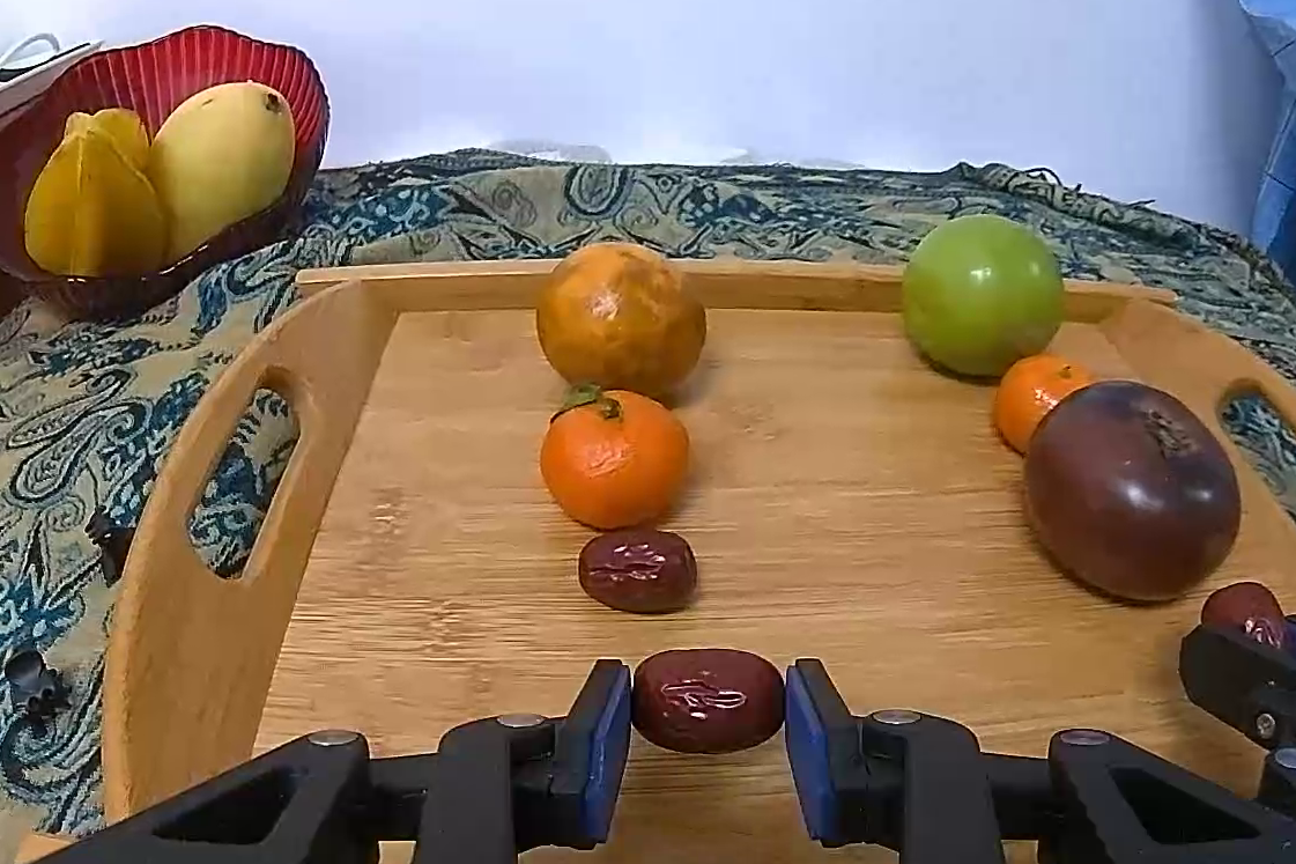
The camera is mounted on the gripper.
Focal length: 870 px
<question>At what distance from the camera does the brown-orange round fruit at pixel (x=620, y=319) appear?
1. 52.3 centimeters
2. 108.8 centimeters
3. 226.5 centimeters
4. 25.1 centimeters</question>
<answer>4</answer>
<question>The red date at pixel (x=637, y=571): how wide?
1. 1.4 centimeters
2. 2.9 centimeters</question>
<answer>2</answer>
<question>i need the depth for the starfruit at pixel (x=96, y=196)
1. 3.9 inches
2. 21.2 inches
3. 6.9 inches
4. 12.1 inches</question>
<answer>4</answer>
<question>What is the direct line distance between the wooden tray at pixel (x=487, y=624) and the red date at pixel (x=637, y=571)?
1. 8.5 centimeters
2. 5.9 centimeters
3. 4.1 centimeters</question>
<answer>3</answer>
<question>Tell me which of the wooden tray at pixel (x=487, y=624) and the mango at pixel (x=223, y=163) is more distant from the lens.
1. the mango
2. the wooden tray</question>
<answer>1</answer>
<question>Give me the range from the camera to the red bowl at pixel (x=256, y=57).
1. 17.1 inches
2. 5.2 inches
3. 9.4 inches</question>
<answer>1</answer>
